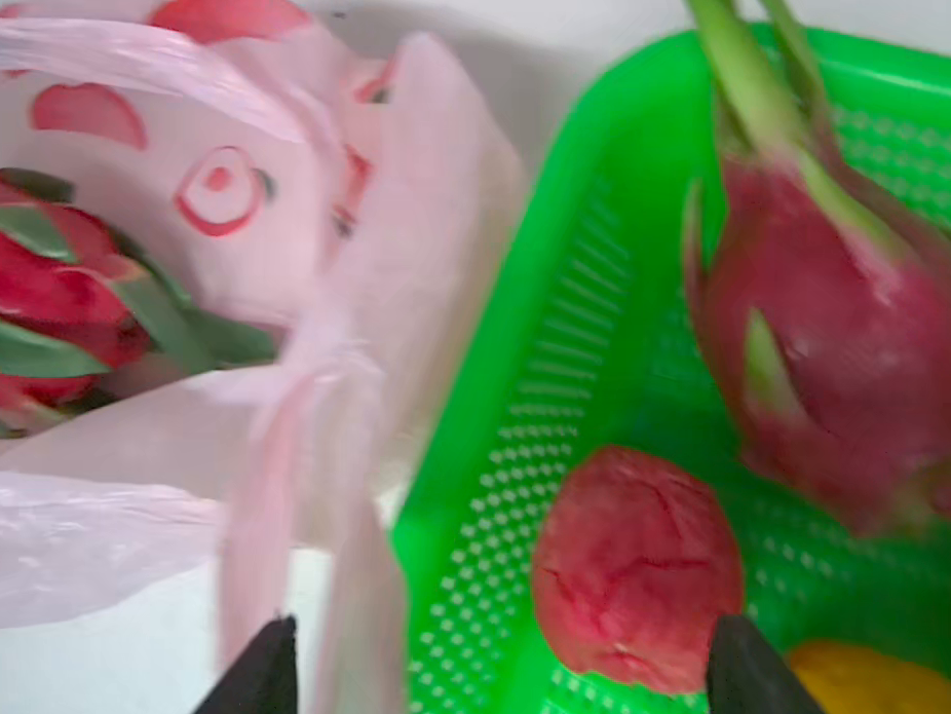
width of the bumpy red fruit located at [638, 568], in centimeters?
The bumpy red fruit located at [638, 568]: about 6.5 cm.
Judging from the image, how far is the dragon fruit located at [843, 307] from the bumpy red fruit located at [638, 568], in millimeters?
roughly 94 mm
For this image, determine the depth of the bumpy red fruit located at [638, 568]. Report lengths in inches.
Close to 8.1 in.
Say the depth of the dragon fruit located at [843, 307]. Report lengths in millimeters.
That's 203 mm.
